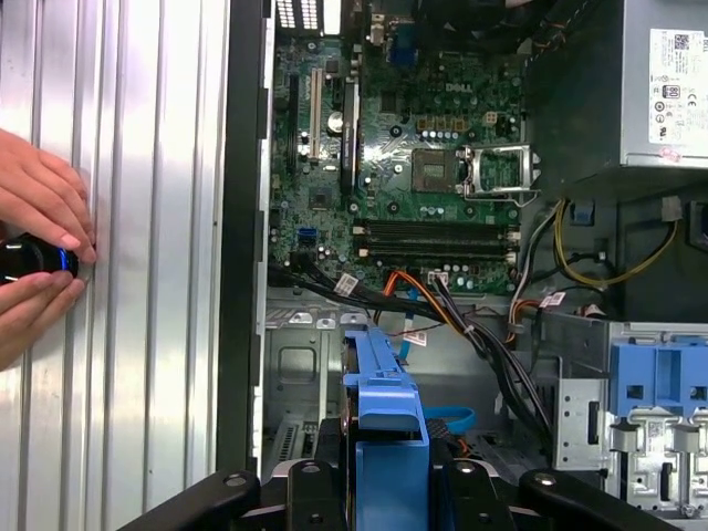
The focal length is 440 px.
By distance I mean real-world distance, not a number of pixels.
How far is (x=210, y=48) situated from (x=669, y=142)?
1.341 ft

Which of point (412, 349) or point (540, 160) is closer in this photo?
point (540, 160)

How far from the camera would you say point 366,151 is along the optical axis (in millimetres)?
426

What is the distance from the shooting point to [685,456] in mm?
290

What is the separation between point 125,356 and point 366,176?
296 millimetres

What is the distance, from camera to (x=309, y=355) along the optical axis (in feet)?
1.423

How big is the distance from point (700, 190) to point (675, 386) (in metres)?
0.151

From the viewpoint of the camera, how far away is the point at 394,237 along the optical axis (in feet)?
1.373

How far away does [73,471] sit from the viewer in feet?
1.403

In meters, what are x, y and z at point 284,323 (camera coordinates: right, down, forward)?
(-0.043, 0.034, 0.285)

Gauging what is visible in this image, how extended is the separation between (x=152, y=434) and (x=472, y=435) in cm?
32.1

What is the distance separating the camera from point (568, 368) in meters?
0.334

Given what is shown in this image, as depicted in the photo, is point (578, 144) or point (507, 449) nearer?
point (578, 144)

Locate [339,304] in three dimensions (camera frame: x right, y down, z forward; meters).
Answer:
(-0.011, 0.032, 0.410)

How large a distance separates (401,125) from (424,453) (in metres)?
0.361

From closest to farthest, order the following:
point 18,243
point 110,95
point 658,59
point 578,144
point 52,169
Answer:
point 658,59 → point 578,144 → point 18,243 → point 52,169 → point 110,95

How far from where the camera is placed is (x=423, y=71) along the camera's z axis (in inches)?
16.90

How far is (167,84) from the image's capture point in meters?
0.436

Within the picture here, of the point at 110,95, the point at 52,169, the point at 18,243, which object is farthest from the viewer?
the point at 110,95

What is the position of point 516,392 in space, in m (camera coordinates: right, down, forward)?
(0.124, 0.091, 0.328)

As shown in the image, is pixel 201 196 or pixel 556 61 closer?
pixel 556 61

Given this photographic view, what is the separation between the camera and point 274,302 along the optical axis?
0.428 meters

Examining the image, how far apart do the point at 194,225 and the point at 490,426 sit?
361 mm
